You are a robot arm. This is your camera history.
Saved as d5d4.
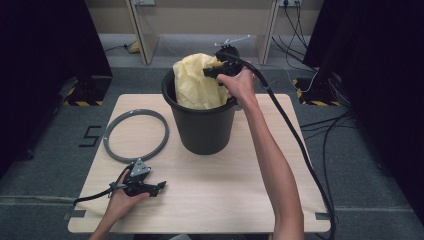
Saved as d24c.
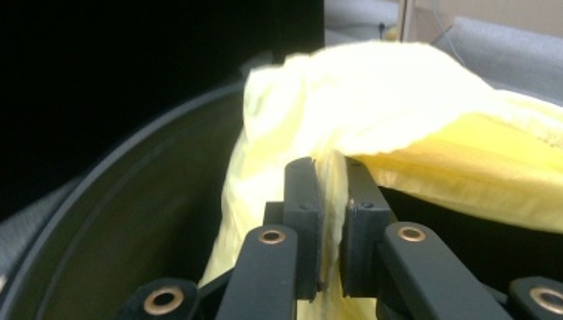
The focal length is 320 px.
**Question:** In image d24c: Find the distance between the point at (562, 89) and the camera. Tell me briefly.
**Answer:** 1.41 m from the camera.

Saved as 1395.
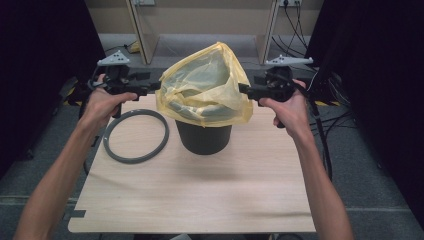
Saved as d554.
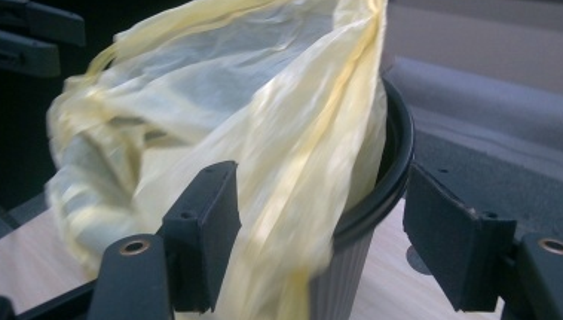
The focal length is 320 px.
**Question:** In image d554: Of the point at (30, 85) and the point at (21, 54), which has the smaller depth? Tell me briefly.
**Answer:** The point at (21, 54), it seems.

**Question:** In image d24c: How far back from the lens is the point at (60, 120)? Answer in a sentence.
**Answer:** That's 1.22 m.

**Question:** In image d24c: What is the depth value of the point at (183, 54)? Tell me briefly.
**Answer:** Approximately 1.40 m.

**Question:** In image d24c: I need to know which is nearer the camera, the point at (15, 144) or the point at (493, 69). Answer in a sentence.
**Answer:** The point at (15, 144) is closer.

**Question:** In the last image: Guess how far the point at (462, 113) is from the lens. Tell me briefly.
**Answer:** 1.74 m.

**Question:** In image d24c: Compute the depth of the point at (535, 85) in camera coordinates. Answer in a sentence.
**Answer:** The camera is 1.45 m from the point at (535, 85).

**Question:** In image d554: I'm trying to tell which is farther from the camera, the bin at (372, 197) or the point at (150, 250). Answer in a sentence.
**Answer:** The bin at (372, 197) is the more distant one.

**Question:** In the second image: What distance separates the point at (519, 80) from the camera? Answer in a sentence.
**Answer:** I'd estimate 1.50 m.

